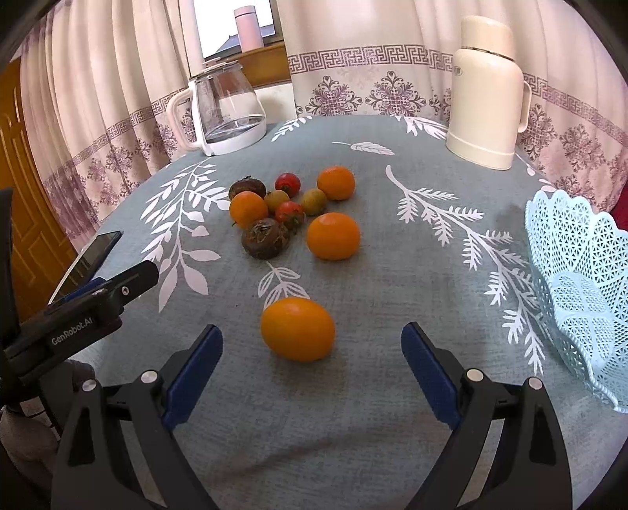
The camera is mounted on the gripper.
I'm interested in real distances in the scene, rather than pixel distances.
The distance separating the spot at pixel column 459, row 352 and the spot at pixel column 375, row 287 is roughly 3.0 inches.
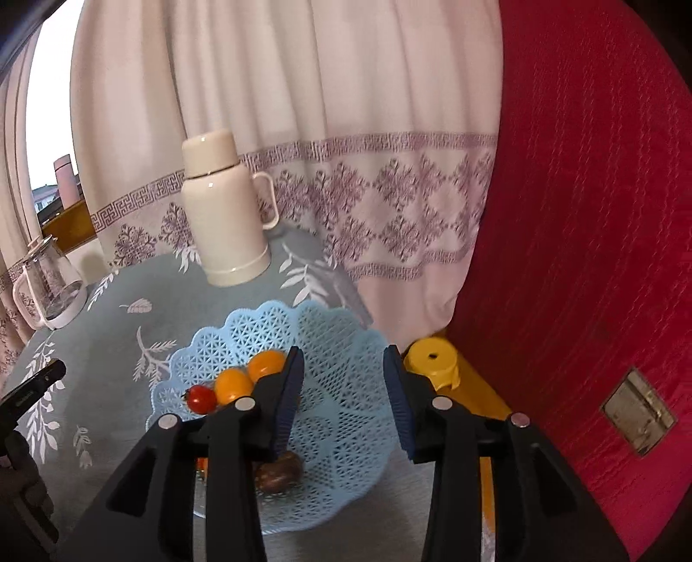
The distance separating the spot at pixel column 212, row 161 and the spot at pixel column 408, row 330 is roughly 35.6 inches.
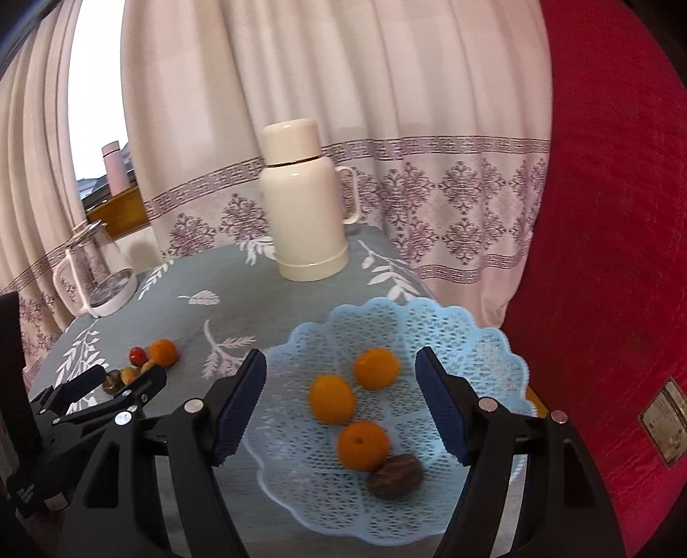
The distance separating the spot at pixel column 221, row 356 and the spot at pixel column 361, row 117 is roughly 22.8 inches.
